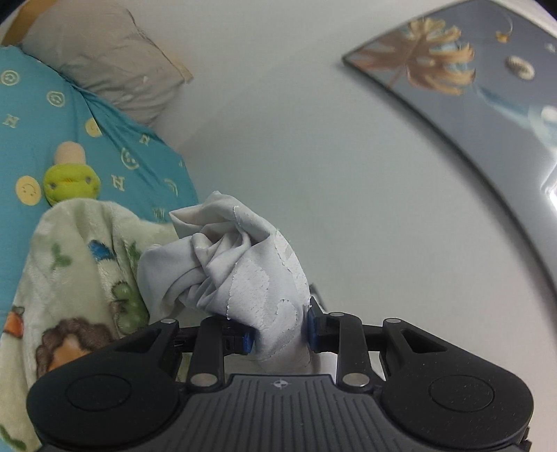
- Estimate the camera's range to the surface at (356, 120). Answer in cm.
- 74.4 cm
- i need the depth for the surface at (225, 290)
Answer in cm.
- 10.5 cm
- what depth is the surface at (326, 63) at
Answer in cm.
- 87.9 cm
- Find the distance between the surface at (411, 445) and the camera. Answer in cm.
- 3.5 cm
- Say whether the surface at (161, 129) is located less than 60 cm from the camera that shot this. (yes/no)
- No
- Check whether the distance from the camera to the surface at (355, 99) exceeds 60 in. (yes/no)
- No
